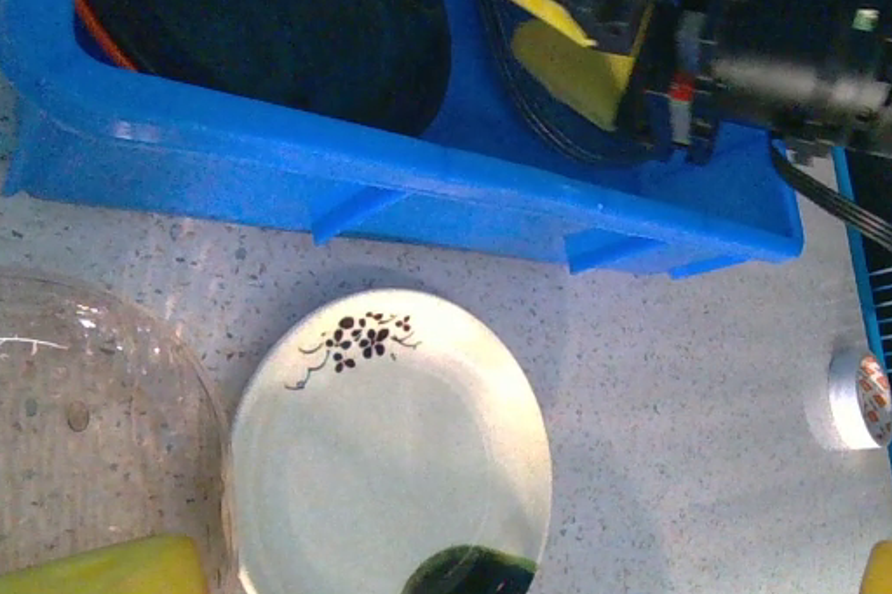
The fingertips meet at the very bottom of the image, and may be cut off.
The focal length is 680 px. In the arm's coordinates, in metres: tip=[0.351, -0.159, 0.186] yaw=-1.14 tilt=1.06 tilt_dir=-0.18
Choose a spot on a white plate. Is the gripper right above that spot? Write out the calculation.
White plate: at (391, 441)
Spot straight below the gripper: (140, 559)
Error right in the image ≈ 0.088 m
Error up in the image ≈ 0.047 m
Image right, in the arm's axes = (cos(yaw), sin(yaw)) = (cos(-1.14), sin(-1.14)) = (0.418, -0.909)
Image up, in the arm's axes = (-sin(yaw), cos(yaw)) = (0.909, 0.418)
Move = error right * image right + error up * image up = 0.088 * (0.418, -0.909) + 0.047 * (0.909, 0.418) = (0.080, -0.060) m
Goal = tip + move = (0.351, -0.159) + (0.080, -0.060) = (0.431, -0.219) m
Length of the move = sqrt(0.080^2 + (-0.060)^2) = 0.100 m
Lined up (within 0.02 m)? 0.100 >= 0.02, so no
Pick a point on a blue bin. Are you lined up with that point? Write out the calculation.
Blue bin: at (112, 136)
Spot straight below the gripper: (140, 559)
Error right in the image ≈ -0.047 m
Error up in the image ≈ 0.088 m
Image right, in the arm's axes = (cos(yaw), sin(yaw)) = (cos(-1.14), sin(-1.14)) = (0.418, -0.909)
Image up, in the arm's axes = (-sin(yaw), cos(yaw)) = (0.909, 0.418)
Move = error right * image right + error up * image up = -0.047 * (0.418, -0.909) + 0.088 * (0.909, 0.418) = (0.060, 0.080) m
Goal = tip + move = (0.351, -0.159) + (0.060, 0.080) = (0.411, -0.079) m
Length of the move = sqrt(0.060^2 + 0.080^2) = 0.100 m
Lined up (within 0.02 m)? 0.100 >= 0.02, so no
